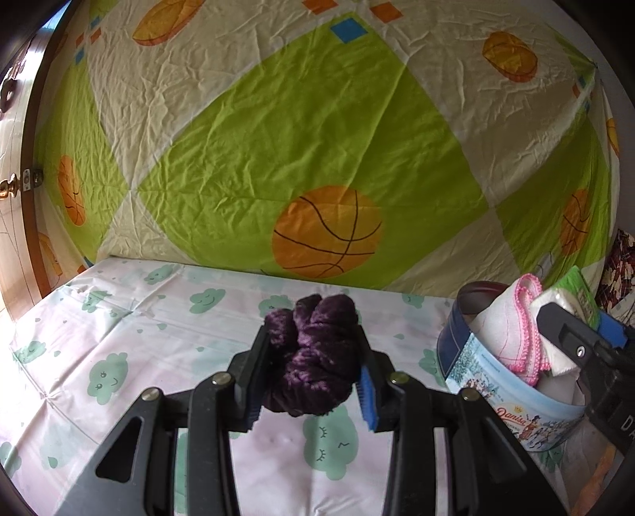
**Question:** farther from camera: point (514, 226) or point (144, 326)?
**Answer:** Point (514, 226)

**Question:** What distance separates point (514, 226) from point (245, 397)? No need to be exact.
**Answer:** Around 472 millimetres

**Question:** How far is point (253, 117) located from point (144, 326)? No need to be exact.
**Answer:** Around 286 millimetres

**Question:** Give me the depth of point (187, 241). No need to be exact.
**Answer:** Around 340 millimetres

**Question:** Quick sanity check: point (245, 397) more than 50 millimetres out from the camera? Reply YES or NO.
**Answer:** YES

